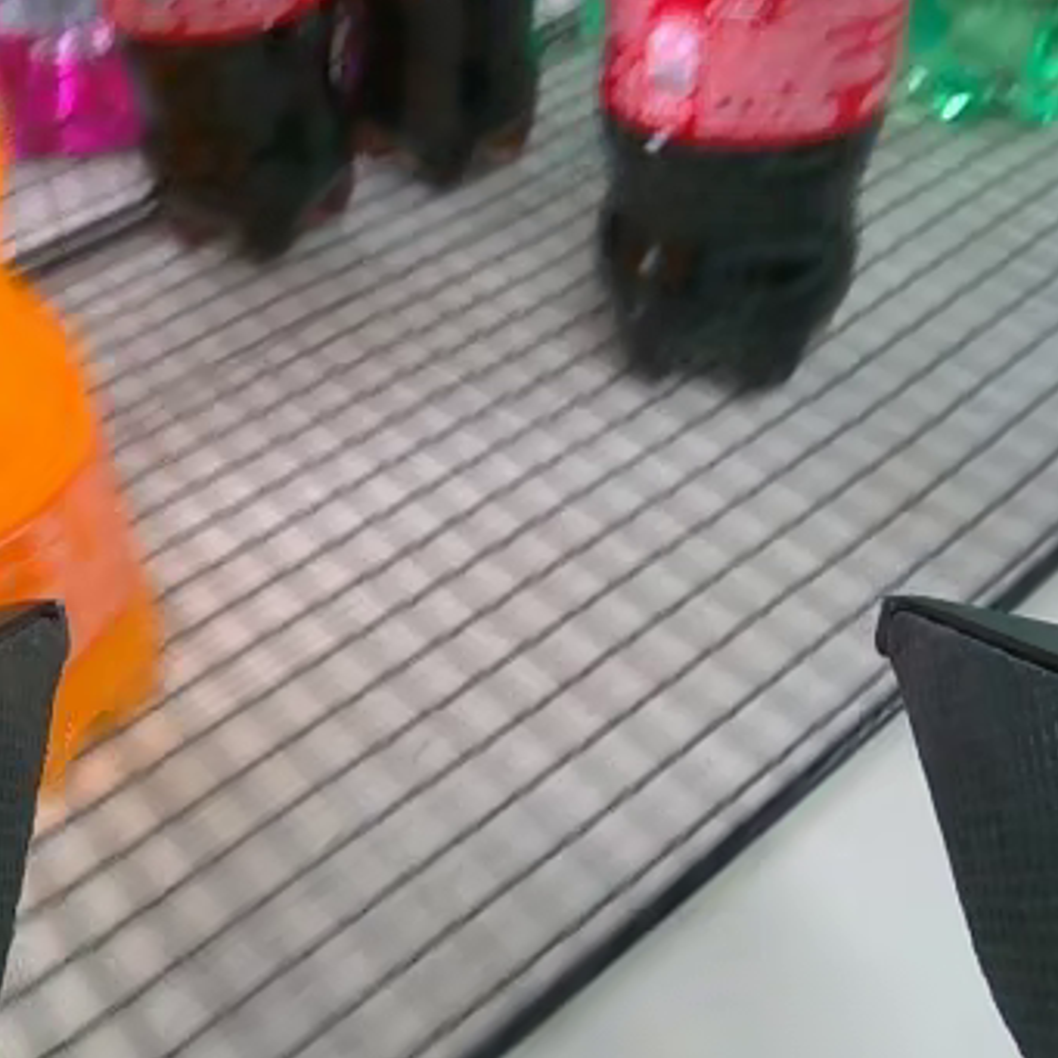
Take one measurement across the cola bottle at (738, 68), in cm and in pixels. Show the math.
Actual size ≈ 5.9 cm
Edges: (607, 51), (893, 89)
Size in the image = √((893 - 607)² + (89 - 51)²) = 289 px
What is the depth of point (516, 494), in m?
0.274
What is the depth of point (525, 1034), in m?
0.187
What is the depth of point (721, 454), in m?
0.277
